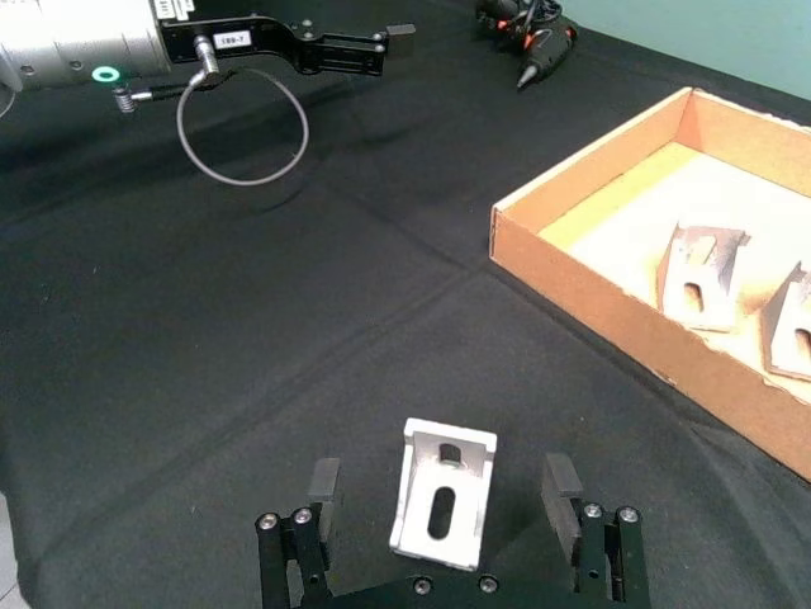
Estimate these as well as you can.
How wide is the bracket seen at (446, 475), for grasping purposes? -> 3.5cm
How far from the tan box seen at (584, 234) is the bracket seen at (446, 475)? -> 18.4cm
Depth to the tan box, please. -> 31.5cm
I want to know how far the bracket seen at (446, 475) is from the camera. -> 21.2cm
